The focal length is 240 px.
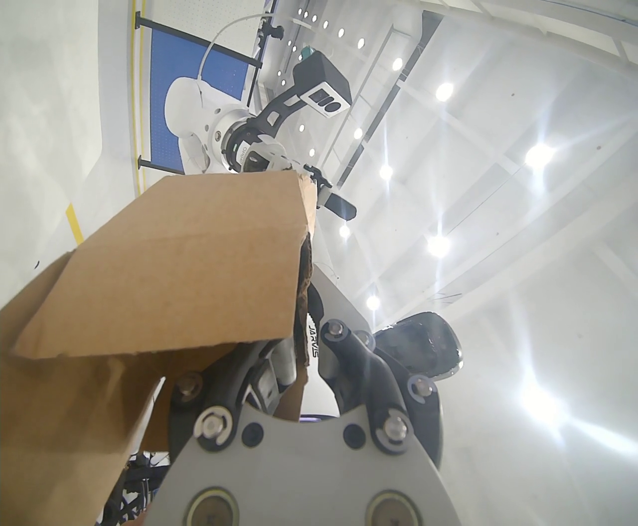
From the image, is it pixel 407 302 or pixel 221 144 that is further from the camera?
pixel 407 302

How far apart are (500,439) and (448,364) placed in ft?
12.769

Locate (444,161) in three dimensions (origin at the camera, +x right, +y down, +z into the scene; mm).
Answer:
(2465, -1873, 4114)

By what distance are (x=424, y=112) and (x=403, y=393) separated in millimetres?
5576

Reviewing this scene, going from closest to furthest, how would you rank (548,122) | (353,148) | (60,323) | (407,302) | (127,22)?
(60,323)
(127,22)
(548,122)
(407,302)
(353,148)

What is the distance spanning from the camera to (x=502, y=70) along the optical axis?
3.261 meters

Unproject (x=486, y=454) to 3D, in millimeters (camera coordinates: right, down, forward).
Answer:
(2462, 2530, 2987)

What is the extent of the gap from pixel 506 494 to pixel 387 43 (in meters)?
7.647

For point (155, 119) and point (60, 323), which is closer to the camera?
point (60, 323)

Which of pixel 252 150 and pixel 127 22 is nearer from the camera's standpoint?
pixel 252 150

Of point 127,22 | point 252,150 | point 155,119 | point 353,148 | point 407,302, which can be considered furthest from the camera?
point 353,148

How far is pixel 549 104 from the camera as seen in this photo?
9.587ft

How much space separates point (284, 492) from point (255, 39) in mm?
3160

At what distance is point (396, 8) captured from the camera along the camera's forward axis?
4.107 meters

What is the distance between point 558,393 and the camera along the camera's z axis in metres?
2.622

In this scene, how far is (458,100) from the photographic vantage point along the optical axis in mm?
3775

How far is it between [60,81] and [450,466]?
4.983 metres

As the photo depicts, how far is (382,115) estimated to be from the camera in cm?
491.4

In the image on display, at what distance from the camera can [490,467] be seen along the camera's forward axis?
9.541 ft

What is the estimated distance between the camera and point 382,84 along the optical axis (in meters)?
4.728

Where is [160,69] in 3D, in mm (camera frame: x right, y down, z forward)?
(-1465, -2008, 2266)

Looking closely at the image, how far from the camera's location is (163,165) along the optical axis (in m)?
3.064

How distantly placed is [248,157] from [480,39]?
549.8cm
